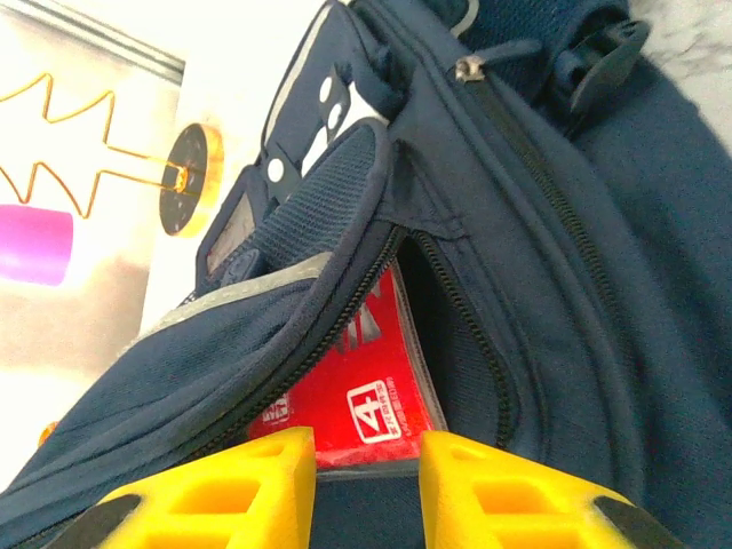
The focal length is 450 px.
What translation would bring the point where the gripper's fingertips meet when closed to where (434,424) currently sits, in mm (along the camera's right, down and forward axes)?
(20, 7, 40)

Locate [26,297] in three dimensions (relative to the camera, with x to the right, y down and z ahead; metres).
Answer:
(-0.496, 0.029, 0.652)

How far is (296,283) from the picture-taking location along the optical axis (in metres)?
0.112

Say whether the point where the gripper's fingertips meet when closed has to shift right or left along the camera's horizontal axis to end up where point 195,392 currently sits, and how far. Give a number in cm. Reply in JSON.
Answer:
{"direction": "left", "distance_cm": 3.8}

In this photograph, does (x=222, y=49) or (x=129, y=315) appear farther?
(x=129, y=315)

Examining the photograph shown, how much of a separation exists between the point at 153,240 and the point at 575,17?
74.1 centimetres

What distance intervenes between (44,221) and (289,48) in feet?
1.029

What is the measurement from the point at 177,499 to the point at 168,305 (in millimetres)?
614

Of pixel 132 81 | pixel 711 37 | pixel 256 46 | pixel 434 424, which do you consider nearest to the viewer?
pixel 434 424

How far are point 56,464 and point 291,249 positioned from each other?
7.7 centimetres

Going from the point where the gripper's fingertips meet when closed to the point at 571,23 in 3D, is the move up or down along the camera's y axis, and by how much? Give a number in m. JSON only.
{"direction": "up", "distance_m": 0.141}

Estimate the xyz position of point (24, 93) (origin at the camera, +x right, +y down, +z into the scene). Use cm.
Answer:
(-48.4, -26.3, 63.3)

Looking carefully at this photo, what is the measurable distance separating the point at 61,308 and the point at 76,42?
0.400m

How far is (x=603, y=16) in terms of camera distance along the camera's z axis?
0.178 metres

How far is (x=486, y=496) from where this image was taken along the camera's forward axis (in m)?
0.071

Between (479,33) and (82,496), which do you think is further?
(479,33)

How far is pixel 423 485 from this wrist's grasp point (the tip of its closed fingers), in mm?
13

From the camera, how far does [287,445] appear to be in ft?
0.264

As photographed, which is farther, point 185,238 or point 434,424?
point 185,238

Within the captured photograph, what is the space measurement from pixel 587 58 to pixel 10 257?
0.522 metres

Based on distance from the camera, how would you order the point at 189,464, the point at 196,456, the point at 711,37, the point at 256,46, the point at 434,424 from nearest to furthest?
1. the point at 189,464
2. the point at 196,456
3. the point at 434,424
4. the point at 711,37
5. the point at 256,46

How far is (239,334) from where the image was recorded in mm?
107

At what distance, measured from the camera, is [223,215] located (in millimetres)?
387

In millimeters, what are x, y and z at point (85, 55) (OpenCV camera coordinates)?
(-427, -340, 679)

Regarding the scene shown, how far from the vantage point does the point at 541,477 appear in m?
0.070

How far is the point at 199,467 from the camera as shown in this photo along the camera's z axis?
72 millimetres

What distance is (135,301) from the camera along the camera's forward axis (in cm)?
75.6
